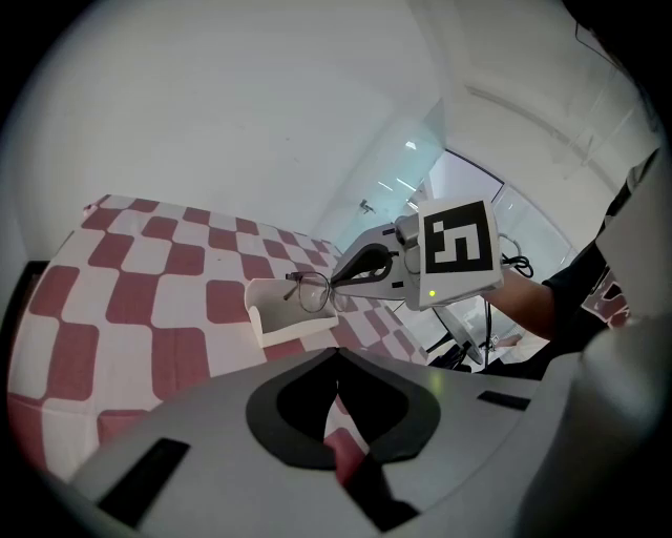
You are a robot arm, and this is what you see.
Distance of the surface at column 281, row 194 from the lens? Give it in inches. -> Approximately 40.3 in.
How far does the surface at column 376, row 321 lie from the point of view of this shot? Give it in inches. -> 16.9 in from the camera.
Give a pixel on the case, and its distance along the optical axis in inches. -> column 280, row 322, 9.8 in
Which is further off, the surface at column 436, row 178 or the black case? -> This image doesn't seem to have a black case in it.
